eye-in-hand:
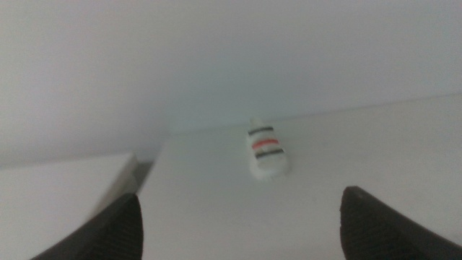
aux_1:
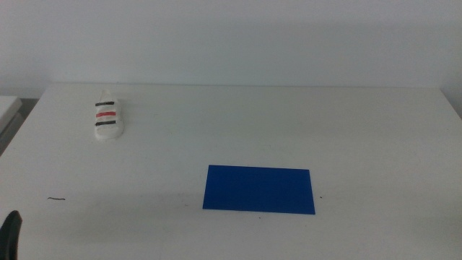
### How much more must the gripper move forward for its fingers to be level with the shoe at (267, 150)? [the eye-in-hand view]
Roughly 32.7cm.

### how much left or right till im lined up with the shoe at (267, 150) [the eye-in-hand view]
Right by 4.9cm.

